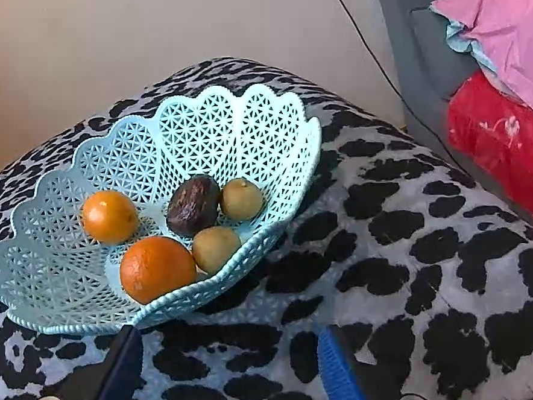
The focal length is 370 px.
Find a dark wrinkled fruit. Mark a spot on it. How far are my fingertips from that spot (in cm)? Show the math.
Where the fingertips would meet: pixel (229, 342), depth ~ 12.9 cm
Dark wrinkled fruit: pixel (192, 210), depth ~ 21.3 cm
Ahead = object depth - fingertip depth = 21.3 - 12.9 = 8.4 cm
Right of the fingertips ~ -2.1 cm
Down from the fingertips ~ -5.3 cm
Total distance = sqrt(ahead**2 + right**2 + down**2) = sqrt(8.4**2 + (-2.1)**2 + (-5.3)**2) = 10.2 cm
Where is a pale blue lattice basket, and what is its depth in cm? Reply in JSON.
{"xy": [58, 281], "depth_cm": 22.1}
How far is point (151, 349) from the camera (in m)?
0.18
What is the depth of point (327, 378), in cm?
10.7
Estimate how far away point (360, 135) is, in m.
0.26
